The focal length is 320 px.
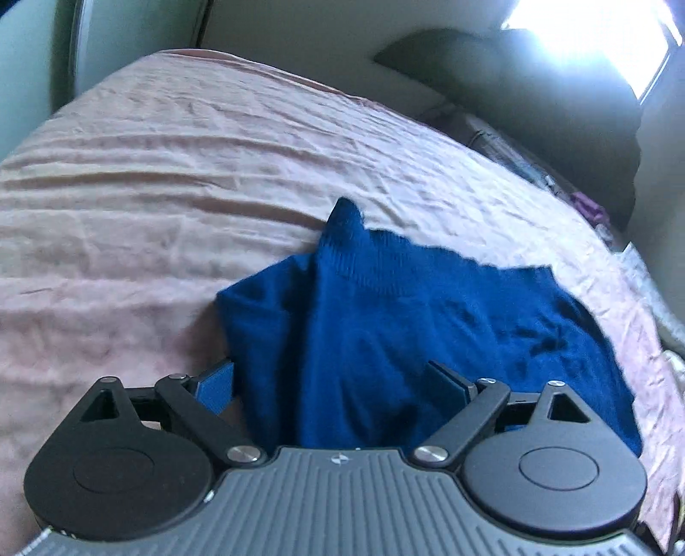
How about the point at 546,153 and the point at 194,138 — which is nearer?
the point at 194,138

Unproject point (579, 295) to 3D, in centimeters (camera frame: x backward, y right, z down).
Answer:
(-38.2, 36.6, 1.3)

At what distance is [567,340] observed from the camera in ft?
0.820

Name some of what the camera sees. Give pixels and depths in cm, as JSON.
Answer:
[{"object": "wrinkled pink bedsheet", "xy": [171, 193], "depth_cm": 18.6}, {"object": "blue sweater", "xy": [407, 342], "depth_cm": 17.6}]

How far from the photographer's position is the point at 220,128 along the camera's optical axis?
0.844 ft

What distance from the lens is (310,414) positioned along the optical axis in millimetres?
125

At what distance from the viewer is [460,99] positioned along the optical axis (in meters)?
1.149

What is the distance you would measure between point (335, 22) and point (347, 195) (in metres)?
1.153

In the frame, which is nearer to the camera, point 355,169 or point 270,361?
point 270,361

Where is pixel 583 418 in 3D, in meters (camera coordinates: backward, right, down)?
(-0.067, 0.072, 0.039)

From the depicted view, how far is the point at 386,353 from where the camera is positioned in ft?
0.553

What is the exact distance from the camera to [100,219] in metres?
0.151

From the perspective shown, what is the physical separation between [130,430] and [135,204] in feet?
0.528

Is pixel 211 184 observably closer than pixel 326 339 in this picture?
No

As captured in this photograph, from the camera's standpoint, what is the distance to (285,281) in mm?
175

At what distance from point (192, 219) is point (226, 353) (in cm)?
9.2

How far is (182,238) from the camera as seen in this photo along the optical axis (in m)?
0.170

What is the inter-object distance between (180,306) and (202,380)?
0.203ft
